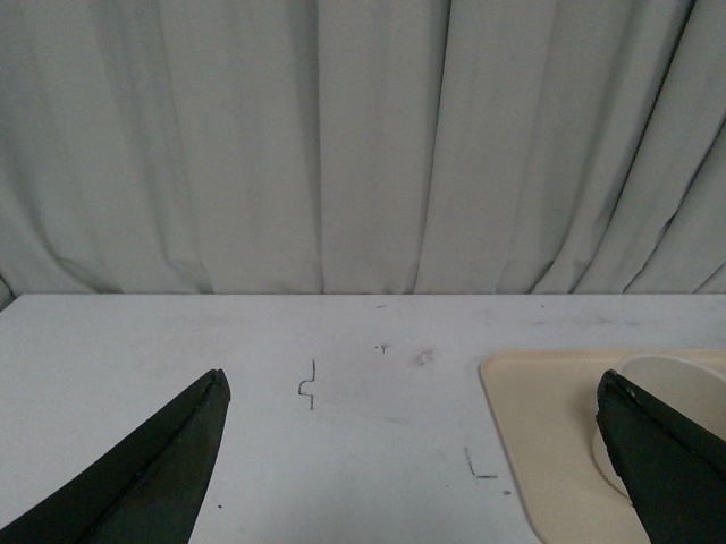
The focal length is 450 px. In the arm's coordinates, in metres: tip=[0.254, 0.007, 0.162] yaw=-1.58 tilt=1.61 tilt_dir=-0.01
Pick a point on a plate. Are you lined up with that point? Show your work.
Plate: at (545, 421)
Spot straight below the gripper: below the picture
Offset right in the picture ≈ 0.171 m
Offset up in the picture ≈ 0.232 m
Picture right, in the arm's axes = (cos(yaw), sin(yaw)) = (cos(-1.58), sin(-1.58)) = (-0.009, -1.000)
Picture up, in the arm's axes = (-sin(yaw), cos(yaw)) = (1.000, -0.009)
Move = offset right × picture right + offset up × picture up = 0.171 × (-0.009, -1.000) + 0.232 × (1.000, -0.009) = (0.230, -0.173) m
Goal = tip + move = (0.254, 0.007) + (0.230, -0.173) = (0.484, -0.166) m
Distance to move = √(0.230² + (-0.173)²) = 0.288 m
Lined up (within 0.02 m)? 0.288 ≥ 0.02, so no
